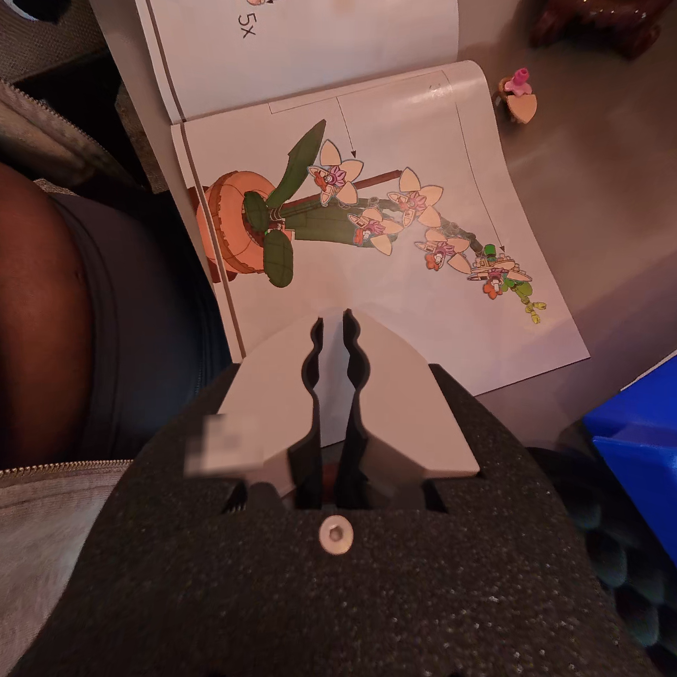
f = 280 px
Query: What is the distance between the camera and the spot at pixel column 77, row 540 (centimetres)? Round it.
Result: 13 cm
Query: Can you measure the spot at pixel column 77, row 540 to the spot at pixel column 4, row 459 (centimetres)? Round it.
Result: 5 cm
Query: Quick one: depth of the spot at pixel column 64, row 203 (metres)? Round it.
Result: 0.20 m
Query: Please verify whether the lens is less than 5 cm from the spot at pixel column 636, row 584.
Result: no
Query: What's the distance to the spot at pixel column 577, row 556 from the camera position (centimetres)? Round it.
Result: 5 cm
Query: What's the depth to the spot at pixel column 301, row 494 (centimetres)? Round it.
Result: 13 cm
